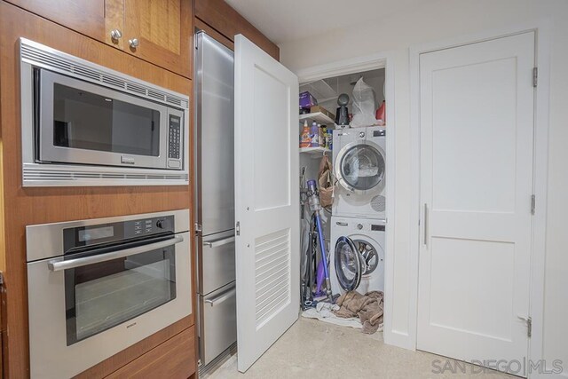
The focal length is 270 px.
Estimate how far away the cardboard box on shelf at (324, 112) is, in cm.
263.3
